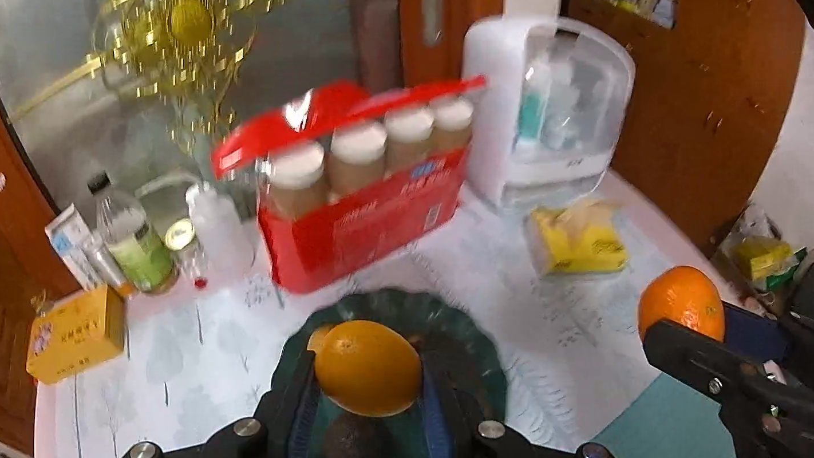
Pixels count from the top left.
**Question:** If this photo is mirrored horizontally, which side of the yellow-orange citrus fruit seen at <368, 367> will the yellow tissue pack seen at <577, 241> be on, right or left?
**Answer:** Left

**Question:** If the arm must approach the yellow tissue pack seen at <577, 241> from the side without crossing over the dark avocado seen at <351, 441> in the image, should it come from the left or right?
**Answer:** Right

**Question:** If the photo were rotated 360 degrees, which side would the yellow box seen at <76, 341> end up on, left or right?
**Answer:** Left

